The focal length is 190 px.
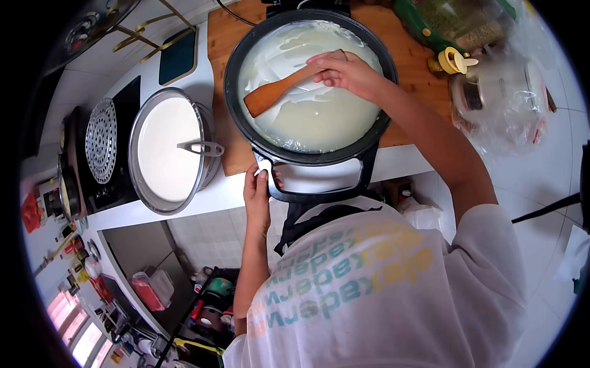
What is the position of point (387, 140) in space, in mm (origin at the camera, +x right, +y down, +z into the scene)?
(186, -112, 410)

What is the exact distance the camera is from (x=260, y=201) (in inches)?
12.87

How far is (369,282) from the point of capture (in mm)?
158

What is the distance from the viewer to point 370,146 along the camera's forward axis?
13.29 inches

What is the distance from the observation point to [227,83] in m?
0.302

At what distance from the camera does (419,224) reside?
756mm

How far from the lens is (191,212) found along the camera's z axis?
495 mm

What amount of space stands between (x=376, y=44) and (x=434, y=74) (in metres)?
0.214

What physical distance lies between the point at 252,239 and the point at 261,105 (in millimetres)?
250

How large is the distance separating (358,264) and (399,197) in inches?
36.99

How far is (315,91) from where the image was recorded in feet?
1.099

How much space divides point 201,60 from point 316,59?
375 mm

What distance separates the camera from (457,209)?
207mm

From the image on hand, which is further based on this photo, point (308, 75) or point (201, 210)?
point (201, 210)

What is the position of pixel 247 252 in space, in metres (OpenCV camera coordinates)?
(-0.114, 0.120, 0.322)

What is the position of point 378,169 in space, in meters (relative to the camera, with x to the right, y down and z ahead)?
(0.187, -0.048, 0.480)

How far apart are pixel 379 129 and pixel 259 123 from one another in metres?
0.235

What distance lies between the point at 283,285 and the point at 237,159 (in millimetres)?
303

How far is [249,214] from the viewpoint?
1.095 ft
